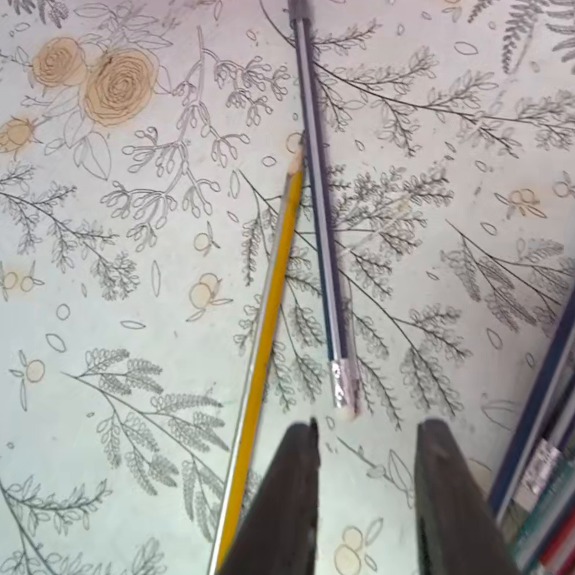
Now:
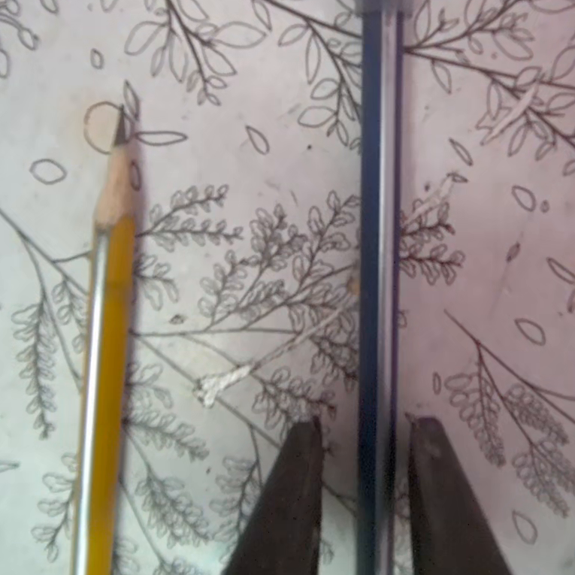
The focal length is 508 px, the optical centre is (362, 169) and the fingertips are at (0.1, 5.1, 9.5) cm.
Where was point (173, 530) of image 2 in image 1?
[304, 337]
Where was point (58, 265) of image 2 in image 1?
[266, 201]
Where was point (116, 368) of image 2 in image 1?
[286, 248]
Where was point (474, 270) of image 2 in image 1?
[459, 199]
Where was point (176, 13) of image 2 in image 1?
[329, 98]
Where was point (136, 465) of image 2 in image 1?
[289, 300]
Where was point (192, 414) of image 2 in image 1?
[319, 272]
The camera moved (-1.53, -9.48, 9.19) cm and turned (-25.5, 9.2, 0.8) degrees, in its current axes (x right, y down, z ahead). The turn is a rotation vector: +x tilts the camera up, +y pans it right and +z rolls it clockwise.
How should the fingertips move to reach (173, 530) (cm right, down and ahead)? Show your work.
In image 1: (304, 337)
Lens distortion: small
Corrected for the turn = (304, 337) rotated by (25.5, -9.2, -0.8) degrees = (223, 107)
Parallax in y = 107 - 530 = -423 px
Pixels from centre = 107 - 169 = -62 px
Depth = (focal length × move down - pixels from centre × move ahead) / parallax = (508 × (-9.48) - (-62) × 9.19) / (-423) = (-4815.84 - (-569.78)) / (-423) = -4246.06 / (-423) = 10.0 cm
Right of the camera ≈ -3.7 cm
Down from the camera ≈ 6.6 cm
Offset = (right, down, depth) - fingertips = (-3.7, 6.6, 10.0) - (0.1, 5.1, 9.5) = (-3.8, 1.5, 0.5) cm
Is that point where the fingertips would close? maybe
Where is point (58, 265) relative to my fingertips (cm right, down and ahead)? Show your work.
In image 1: (266, 201)
Lens distortion: small
Corrected for the turn = (266, 201) rotated by (25.5, -9.2, -0.8) degrees = (164, -38)
Parallax in y = -38 - 265 = -303 px
Pixels from centre = -38 - 169 = -207 px
Depth = (focal length × move down - pixels from centre × move ahead) / parallax = (508 × (-9.48) - (-207) × 9.19) / (-303) = (-4815.84 - (-1902.33)) / (-303) = -2913.51 / (-303) = 9.6 cm
Right of the camera = (x - centre x) × depth / focal length = (58 - 362) × 9.6 / 508 = -5.7 cm
Down from the camera = (y - centre y) × depth / focal length = (265 - 169) × 9.6 / 508 = 1.8 cm
Offset = (right, down, depth) - fingertips = (-5.7, 1.8, 9.6) - (0.1, 5.1, 9.5) = (-5.8, -3.3, 0.1) cm
Is that point where the fingertips would close? no
